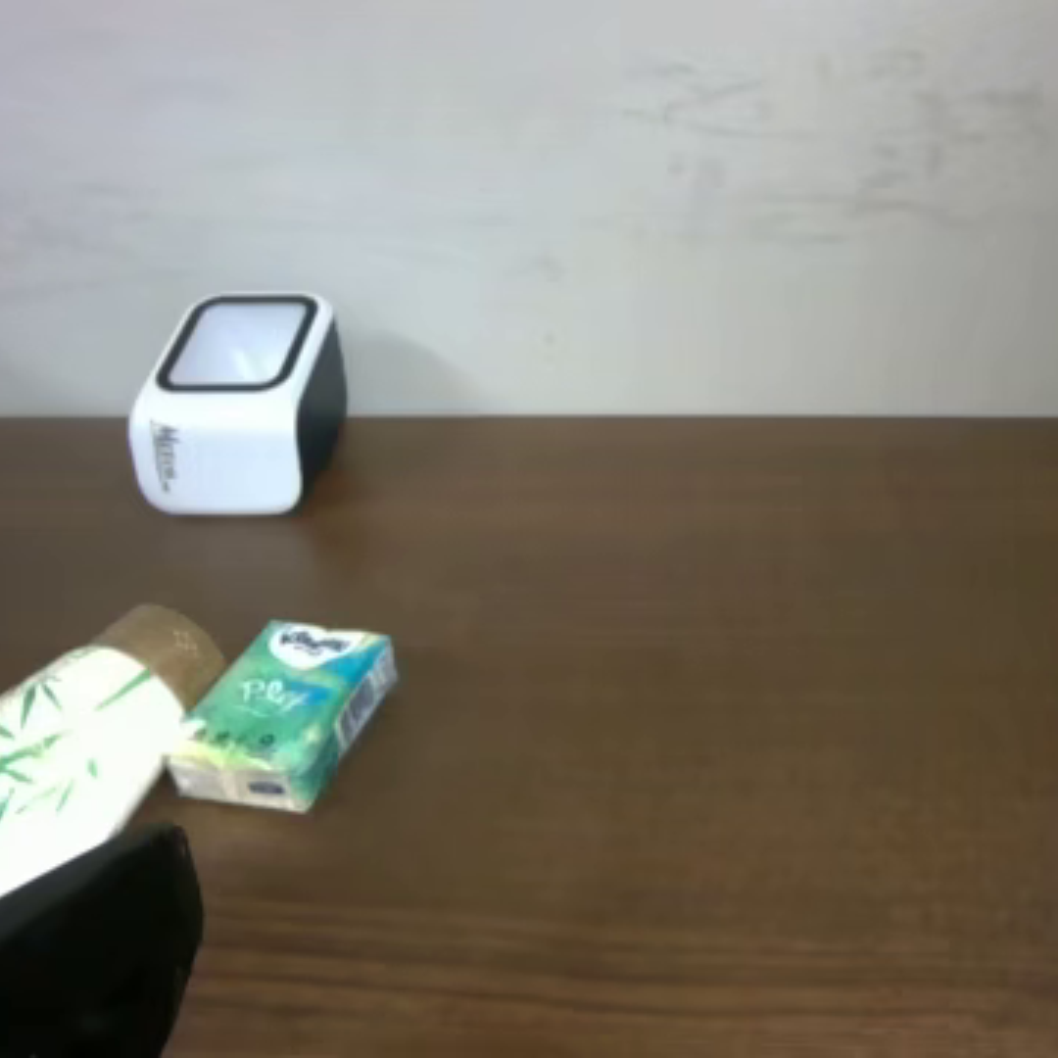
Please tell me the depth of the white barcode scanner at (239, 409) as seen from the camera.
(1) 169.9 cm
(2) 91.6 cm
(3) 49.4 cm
3
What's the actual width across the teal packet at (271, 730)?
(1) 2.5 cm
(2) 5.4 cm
2
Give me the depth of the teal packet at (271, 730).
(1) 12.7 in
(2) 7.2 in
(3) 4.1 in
1
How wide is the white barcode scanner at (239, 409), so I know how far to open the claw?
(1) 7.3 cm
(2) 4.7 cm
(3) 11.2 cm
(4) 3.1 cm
3
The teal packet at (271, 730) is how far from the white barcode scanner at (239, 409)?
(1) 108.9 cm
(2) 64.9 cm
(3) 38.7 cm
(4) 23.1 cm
4
